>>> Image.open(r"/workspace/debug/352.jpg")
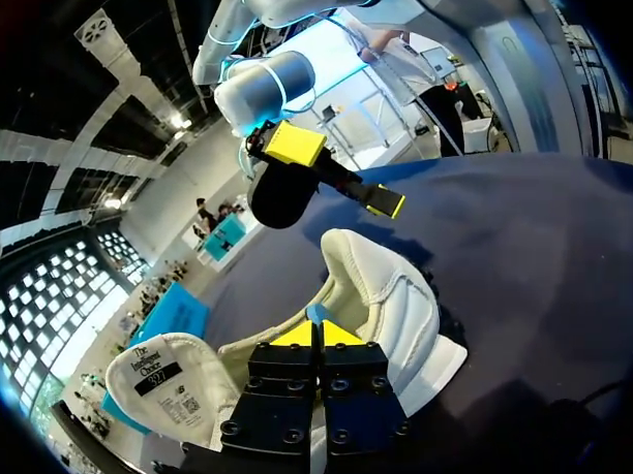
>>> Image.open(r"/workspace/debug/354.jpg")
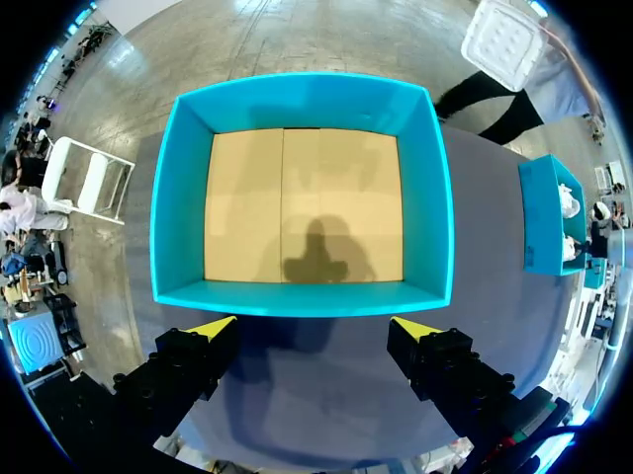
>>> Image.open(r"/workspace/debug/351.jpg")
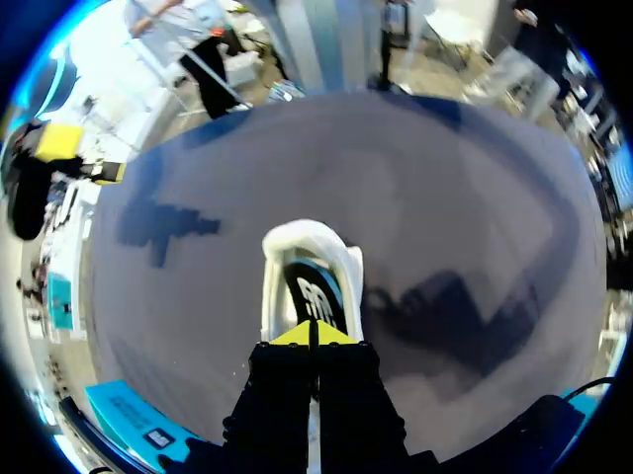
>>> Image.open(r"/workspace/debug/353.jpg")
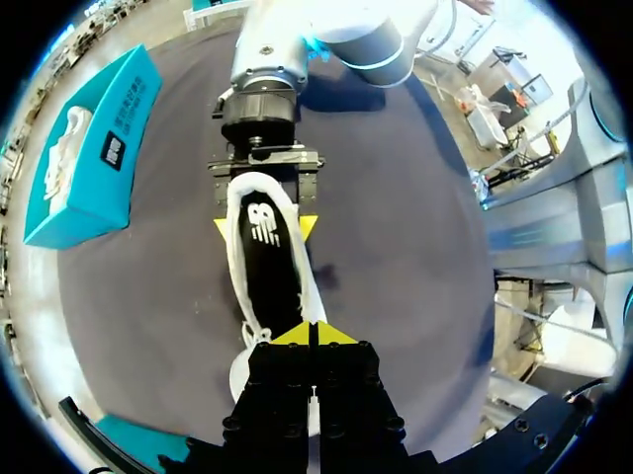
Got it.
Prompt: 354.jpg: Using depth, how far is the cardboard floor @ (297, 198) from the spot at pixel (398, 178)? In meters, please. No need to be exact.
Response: 0.2

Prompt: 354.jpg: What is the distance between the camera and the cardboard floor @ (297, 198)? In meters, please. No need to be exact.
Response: 0.3

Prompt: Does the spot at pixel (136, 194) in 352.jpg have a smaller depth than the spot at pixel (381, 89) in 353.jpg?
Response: no

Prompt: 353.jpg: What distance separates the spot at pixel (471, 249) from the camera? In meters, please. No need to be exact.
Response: 0.3

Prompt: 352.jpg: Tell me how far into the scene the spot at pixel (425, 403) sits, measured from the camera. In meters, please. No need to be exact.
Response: 0.1

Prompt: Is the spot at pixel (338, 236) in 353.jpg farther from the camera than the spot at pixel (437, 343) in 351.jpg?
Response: yes

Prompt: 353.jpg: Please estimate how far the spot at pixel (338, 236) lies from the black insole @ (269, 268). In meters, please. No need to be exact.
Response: 0.1

